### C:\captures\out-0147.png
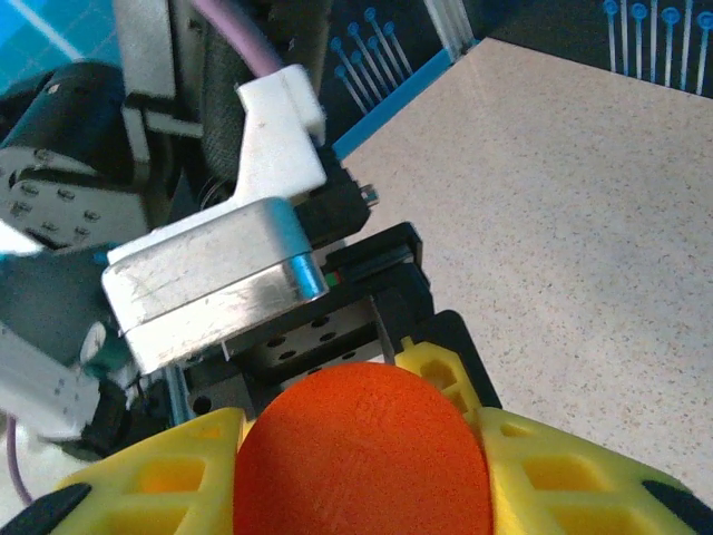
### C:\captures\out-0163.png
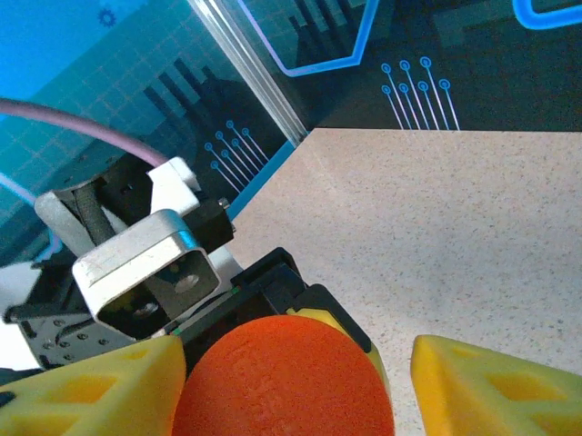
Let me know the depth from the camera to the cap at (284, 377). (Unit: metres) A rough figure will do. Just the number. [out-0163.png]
0.08
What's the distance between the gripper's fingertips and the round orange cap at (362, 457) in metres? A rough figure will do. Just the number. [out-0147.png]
0.02
